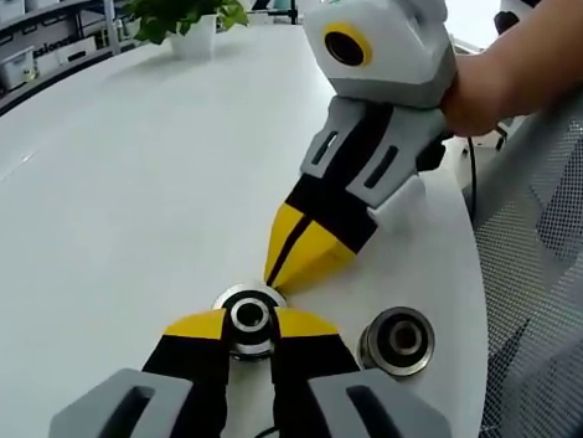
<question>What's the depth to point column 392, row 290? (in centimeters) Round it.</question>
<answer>I'd say 16 centimetres.</answer>
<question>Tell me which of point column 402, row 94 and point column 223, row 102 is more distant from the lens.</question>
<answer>Point column 223, row 102 lies farther out.</answer>
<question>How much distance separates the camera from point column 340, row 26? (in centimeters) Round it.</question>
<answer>10 centimetres, roughly.</answer>
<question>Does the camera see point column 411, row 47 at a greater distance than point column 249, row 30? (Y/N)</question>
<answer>N</answer>
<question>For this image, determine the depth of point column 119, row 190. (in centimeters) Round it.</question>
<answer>Depth: 21 centimetres.</answer>
